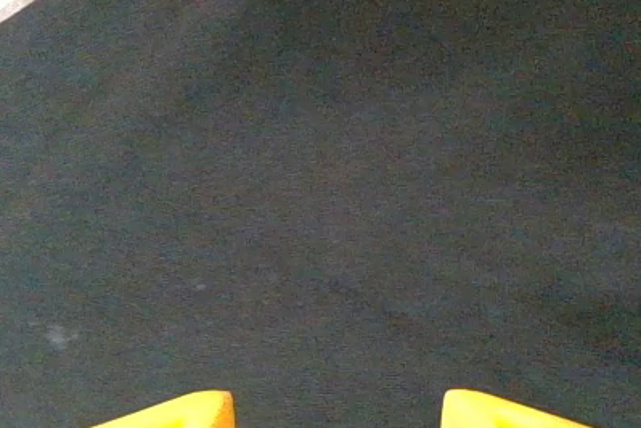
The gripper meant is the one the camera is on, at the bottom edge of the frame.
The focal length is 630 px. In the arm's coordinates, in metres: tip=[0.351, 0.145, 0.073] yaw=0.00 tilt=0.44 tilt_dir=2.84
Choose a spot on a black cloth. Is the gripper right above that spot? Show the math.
Black cloth: at (455, 98)
Going straight down, the gripper lands at: (439, 266)
Gap right in the picture ≈ 0.002 m
Gap up in the picture ≈ 0.039 m
Picture right, in the arm's axes = (cos(yaw), sin(yaw)) = (cos(0.00), sin(0.00)) = (1.000, 0.000)
Picture up, in the arm's axes = (-sin(yaw), cos(yaw)) = (0.000, 1.000)
Move = gap right × picture right + gap up × picture up = 0.002 × (1.000, 0.000) + 0.039 × (0.000, 1.000) = (0.002, 0.039) m
New position = tip + move = (0.351, 0.145) + (0.002, 0.039) = (0.353, 0.184) m
Length of the move = √(0.002² + 0.039²) = 0.039 m
Lined up (within 0.02 m)? 0.039 ≥ 0.02, so no
